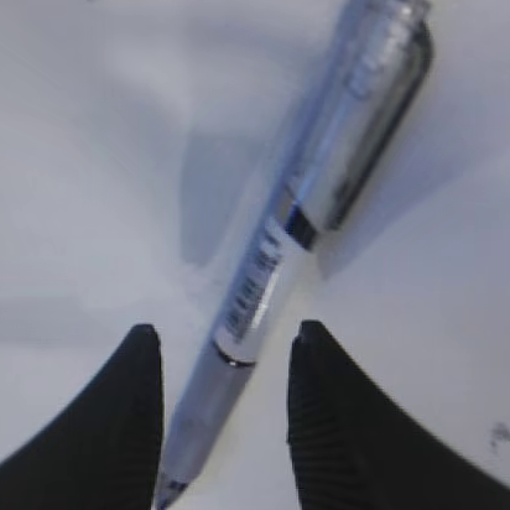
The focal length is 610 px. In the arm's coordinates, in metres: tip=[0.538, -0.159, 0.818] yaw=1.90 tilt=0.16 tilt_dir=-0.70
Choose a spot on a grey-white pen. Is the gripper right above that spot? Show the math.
Grey-white pen: at (256, 298)
Spot straight below the gripper: (229, 299)
Gap right in the picture ≈ 0.006 m
Gap up in the picture ≈ 0.002 m
Picture right, in the arm's axes = (cos(yaw), sin(yaw)) = (cos(1.90), sin(1.90)) = (-0.323, 0.946)
Picture up, in the arm's axes = (-sin(yaw), cos(yaw)) = (-0.946, -0.323)
Move = gap right · picture right + gap up · picture up = 0.006 · (-0.323, 0.946) + 0.002 · (-0.946, -0.323) = (-0.004, 0.005) m
Goal = tip + move = (0.538, -0.159) + (-0.004, 0.005) = (0.534, -0.154) m
Length of the move = √((-0.004)² + 0.005²) = 0.006 m
Lined up (within 0.02 m)? 0.006 < 0.02, so yes
